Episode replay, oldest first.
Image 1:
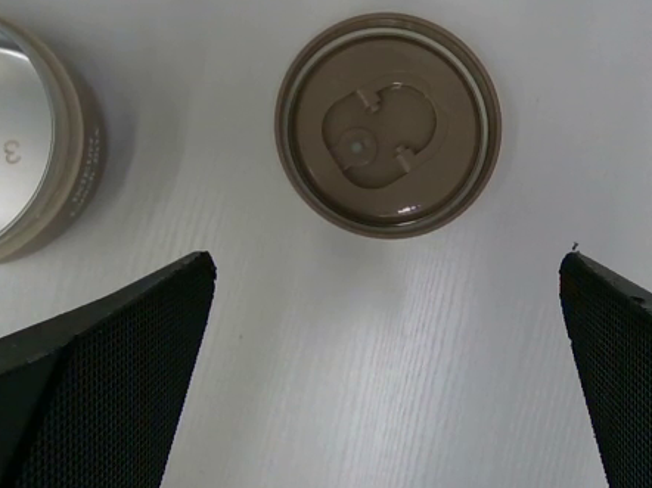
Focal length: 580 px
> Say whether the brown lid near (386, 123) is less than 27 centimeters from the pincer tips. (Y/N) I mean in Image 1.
Y.
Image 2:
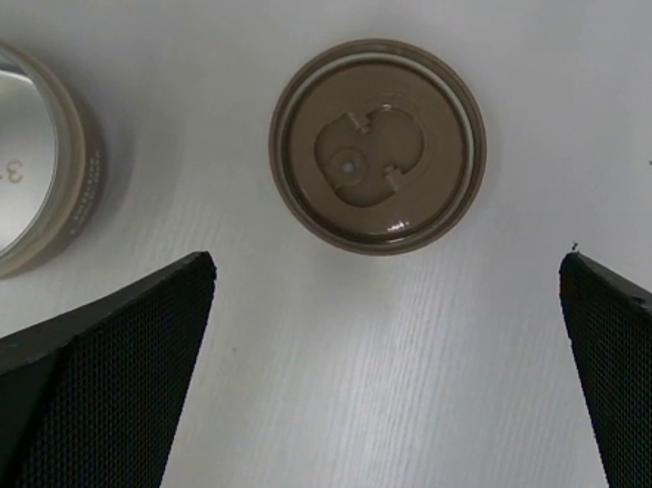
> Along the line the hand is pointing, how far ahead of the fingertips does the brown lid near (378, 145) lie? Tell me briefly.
13.9 centimeters along the approach axis.
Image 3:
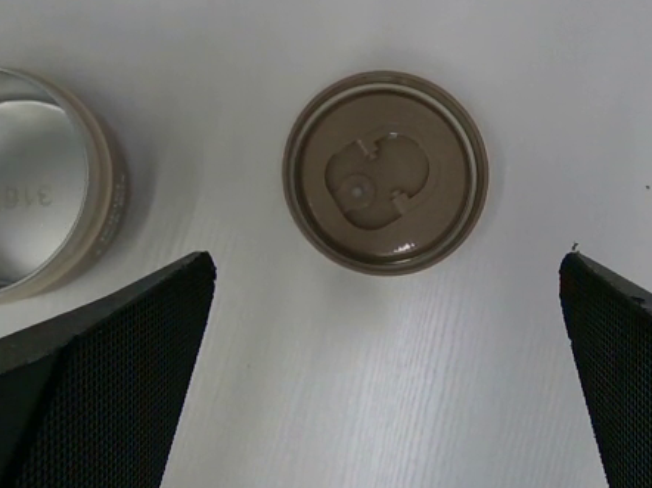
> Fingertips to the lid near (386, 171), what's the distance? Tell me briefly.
Looks like 18.6 centimeters.
